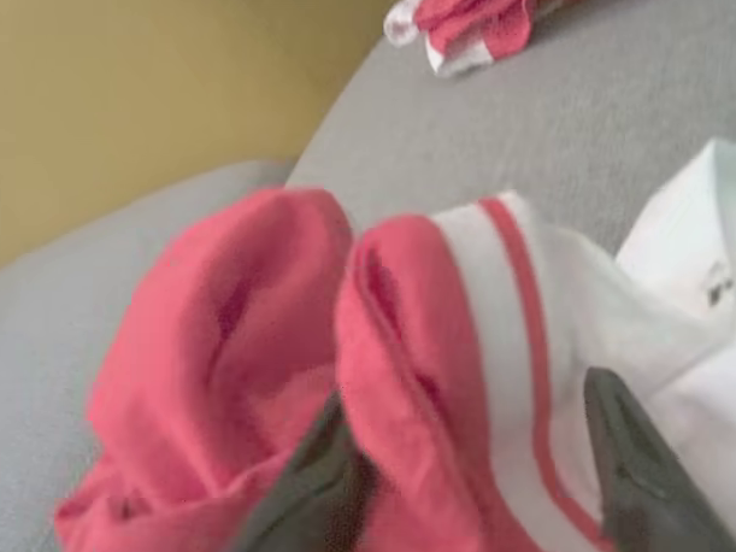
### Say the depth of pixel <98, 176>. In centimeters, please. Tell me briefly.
Measured from the camera, pixel <98, 176> is 86.7 cm away.

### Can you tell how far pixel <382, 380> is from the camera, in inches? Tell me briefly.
The camera is separated from pixel <382, 380> by 3.2 in.

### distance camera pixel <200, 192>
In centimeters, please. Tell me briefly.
Pixel <200, 192> sits 61.8 cm from the camera.

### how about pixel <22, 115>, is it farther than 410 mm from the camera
Yes

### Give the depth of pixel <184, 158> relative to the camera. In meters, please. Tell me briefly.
The depth of pixel <184, 158> is 0.742 m.

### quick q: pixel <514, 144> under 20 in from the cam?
Yes

